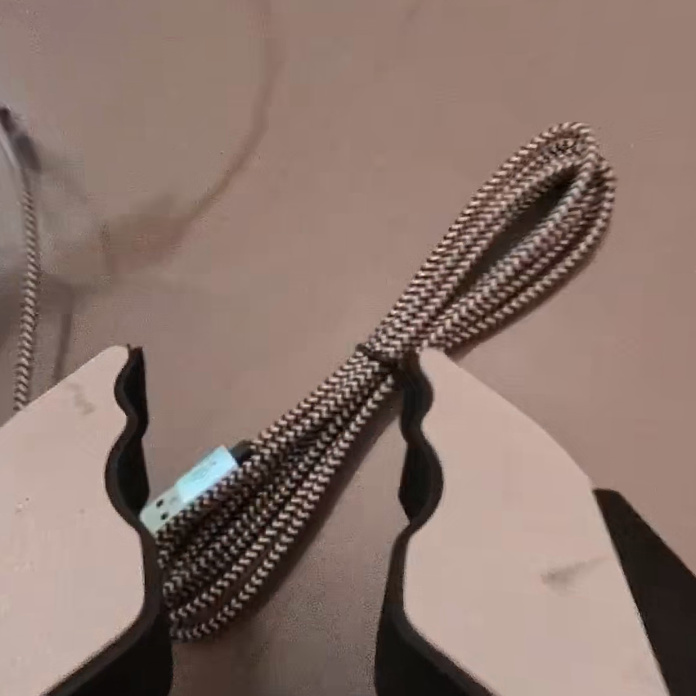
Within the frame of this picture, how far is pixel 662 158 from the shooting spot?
7.54 inches

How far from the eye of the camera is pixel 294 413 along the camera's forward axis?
168 mm

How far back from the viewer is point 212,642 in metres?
0.158

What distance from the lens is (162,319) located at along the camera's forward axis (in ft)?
0.642

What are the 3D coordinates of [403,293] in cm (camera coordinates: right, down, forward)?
(1.3, -1.4, 18.5)

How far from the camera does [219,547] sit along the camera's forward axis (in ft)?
0.525

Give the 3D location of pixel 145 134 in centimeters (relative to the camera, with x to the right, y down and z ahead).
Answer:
(-7.1, -7.2, 22.4)

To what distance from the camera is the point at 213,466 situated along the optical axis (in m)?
0.163

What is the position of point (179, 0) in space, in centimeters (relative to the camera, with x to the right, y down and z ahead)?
(-6.4, -12.6, 24.5)

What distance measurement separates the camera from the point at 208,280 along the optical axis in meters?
0.199

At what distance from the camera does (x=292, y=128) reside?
0.215 m

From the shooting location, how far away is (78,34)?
0.813 ft
